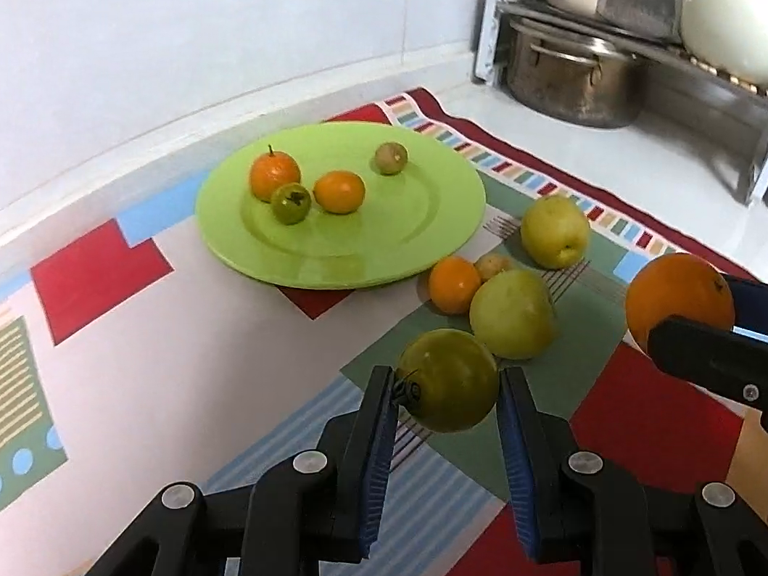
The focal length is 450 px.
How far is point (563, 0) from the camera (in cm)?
46.4
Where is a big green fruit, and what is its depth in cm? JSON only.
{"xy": [514, 318], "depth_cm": 22.7}
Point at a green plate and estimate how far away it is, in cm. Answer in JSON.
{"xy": [413, 216], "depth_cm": 33.1}
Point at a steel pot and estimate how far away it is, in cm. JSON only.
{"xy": [579, 79], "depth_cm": 48.4}
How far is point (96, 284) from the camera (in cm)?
24.4
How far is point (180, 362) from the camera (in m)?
0.218
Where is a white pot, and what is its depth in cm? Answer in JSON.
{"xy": [740, 17], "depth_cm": 33.5}
